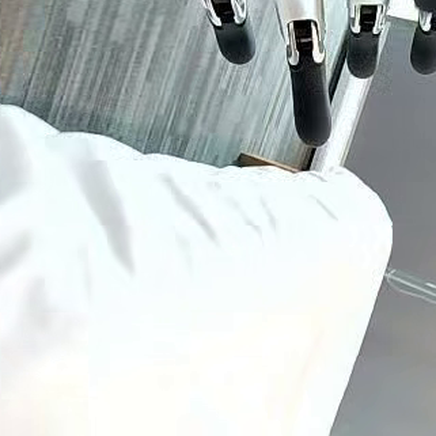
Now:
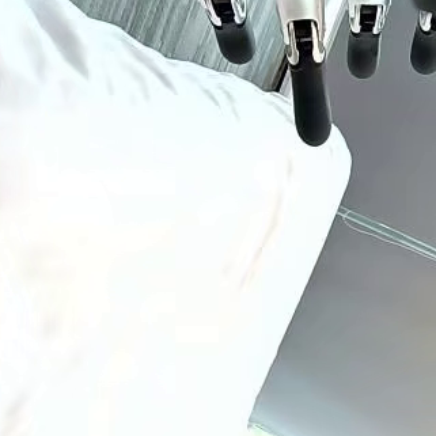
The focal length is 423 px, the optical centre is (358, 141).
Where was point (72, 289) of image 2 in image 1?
out of view
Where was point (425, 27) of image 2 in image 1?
on the gripper
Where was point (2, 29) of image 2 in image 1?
[63, 241]
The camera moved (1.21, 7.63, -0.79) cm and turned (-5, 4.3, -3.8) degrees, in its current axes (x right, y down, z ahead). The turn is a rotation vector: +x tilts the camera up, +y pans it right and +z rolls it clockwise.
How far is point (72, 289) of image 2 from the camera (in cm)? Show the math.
In image 1: out of view, so can't triangulate
Depth by eye ~ 26.4 cm
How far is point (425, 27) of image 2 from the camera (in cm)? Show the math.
In image 1: it moves with the camera, so can't triangulate
Depth by eye ~ 16.5 cm
